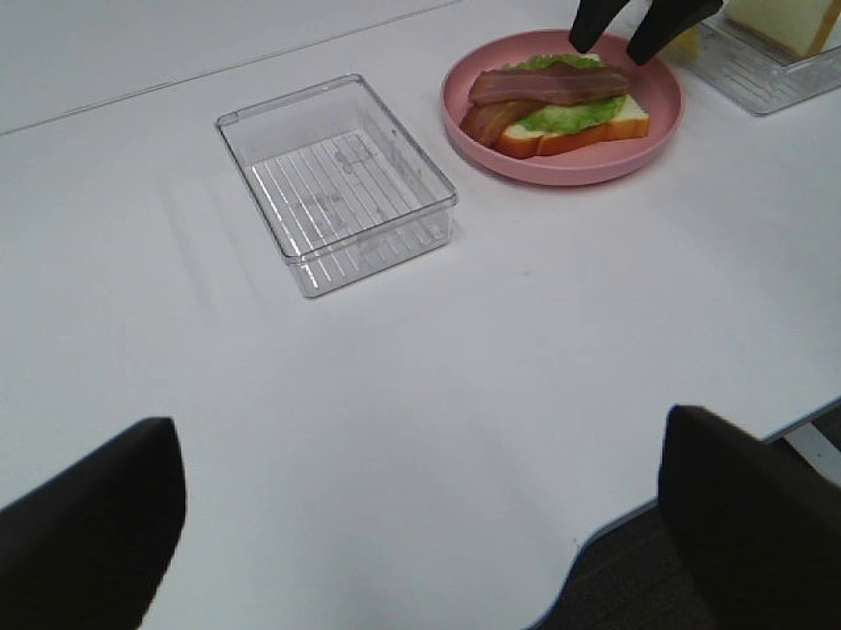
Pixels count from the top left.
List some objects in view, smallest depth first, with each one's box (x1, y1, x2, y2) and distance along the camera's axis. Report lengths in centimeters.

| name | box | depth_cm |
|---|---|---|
| clear plastic basket | [217, 75, 457, 297] | 54.3 |
| bread slice | [494, 94, 650, 159] | 54.5 |
| green lettuce leaf | [505, 54, 625, 134] | 54.9 |
| bacon strip | [460, 100, 545, 147] | 55.3 |
| bacon strip | [468, 62, 629, 105] | 56.2 |
| clear plastic basket | [687, 13, 841, 114] | 57.4 |
| pink plate | [442, 30, 685, 185] | 58.2 |

